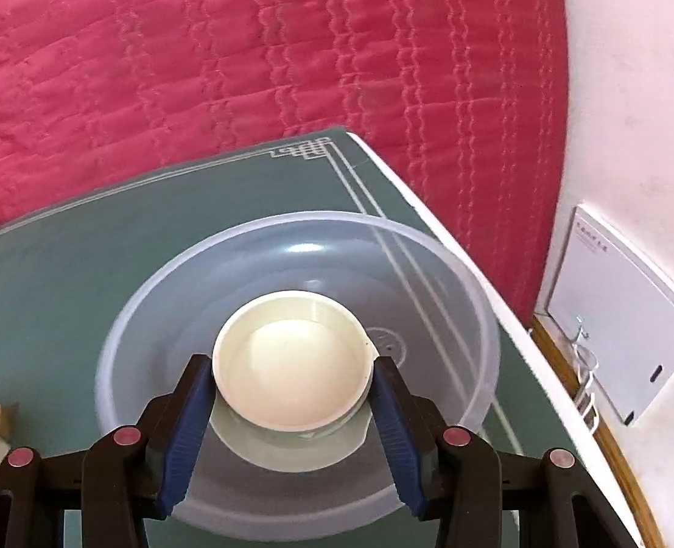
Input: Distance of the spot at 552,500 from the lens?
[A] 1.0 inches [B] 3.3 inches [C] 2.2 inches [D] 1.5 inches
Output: [C] 2.2 inches
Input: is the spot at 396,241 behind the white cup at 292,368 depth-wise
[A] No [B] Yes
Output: [B] Yes
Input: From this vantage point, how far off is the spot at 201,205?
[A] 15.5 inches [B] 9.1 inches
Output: [A] 15.5 inches
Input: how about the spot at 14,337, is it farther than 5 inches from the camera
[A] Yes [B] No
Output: [A] Yes
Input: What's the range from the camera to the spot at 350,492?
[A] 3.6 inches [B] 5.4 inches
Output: [B] 5.4 inches
